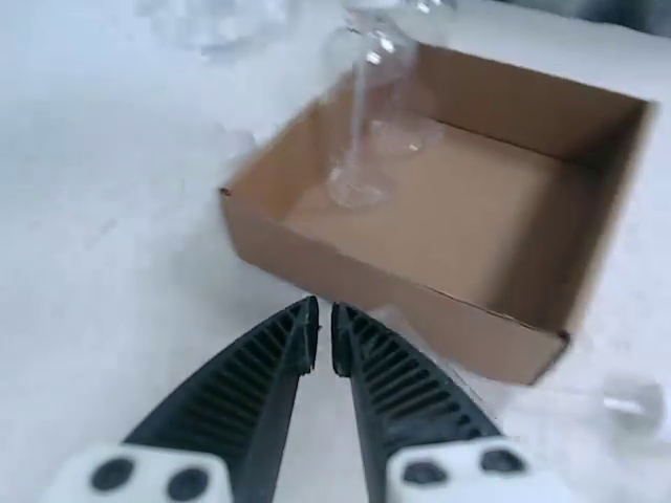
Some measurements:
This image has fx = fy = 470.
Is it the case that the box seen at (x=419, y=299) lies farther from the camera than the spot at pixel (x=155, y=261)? No.
